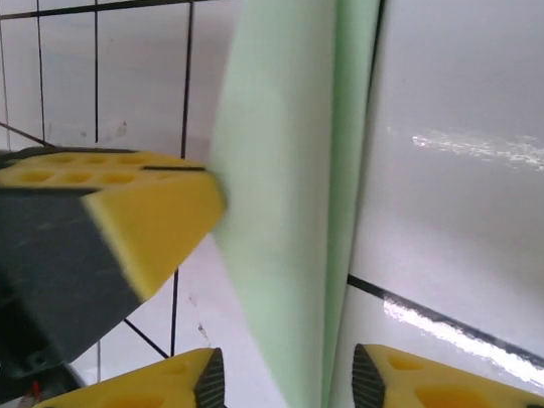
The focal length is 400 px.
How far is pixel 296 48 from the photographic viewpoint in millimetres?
118

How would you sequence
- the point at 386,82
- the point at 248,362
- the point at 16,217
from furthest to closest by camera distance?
the point at 248,362 > the point at 386,82 > the point at 16,217

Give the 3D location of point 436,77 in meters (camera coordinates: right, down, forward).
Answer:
(0.049, -0.037, 0.117)

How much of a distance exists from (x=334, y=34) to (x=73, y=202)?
0.321ft

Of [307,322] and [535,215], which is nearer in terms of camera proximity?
[535,215]

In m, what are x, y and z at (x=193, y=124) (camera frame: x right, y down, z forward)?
(-0.038, -0.039, 0.198)

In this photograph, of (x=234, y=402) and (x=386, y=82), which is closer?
(x=386, y=82)

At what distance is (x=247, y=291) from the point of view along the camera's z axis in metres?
0.136

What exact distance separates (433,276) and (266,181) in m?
0.061

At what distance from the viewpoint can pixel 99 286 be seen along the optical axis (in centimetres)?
11.2

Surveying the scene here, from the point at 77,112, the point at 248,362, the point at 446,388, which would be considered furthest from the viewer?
the point at 77,112

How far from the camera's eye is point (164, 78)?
0.692 feet

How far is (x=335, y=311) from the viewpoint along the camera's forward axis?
15.0 cm

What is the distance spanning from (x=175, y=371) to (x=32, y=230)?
58mm

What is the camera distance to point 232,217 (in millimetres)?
132

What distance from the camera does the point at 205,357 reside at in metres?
0.081

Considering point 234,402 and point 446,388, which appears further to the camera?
point 234,402

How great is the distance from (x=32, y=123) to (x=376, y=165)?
336mm

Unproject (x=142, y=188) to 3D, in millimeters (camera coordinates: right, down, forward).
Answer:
(-36, -4, 111)

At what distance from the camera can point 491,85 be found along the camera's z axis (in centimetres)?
10.8

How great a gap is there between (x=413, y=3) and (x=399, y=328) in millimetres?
104

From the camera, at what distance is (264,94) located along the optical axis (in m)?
0.120

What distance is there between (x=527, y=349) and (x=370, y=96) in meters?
0.089
